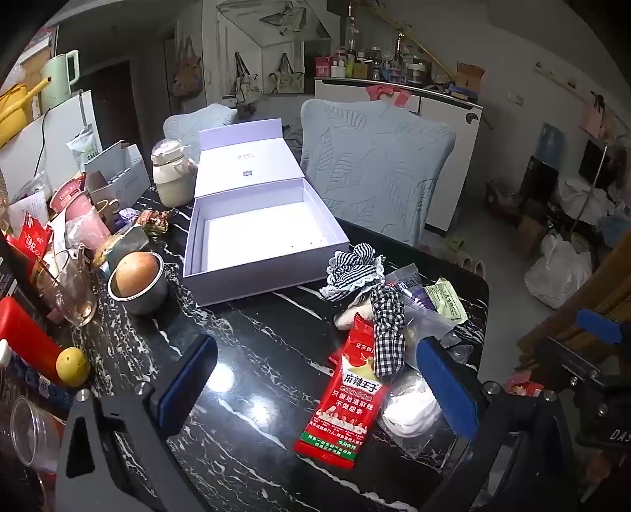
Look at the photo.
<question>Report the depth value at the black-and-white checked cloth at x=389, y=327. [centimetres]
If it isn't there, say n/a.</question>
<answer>20.4</answer>
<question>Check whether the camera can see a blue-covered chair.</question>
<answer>yes</answer>
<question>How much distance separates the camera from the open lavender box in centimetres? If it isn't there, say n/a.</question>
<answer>41.8</answer>
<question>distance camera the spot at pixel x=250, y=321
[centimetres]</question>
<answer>29.2</answer>
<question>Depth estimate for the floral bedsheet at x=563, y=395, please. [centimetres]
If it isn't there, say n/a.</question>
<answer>n/a</answer>
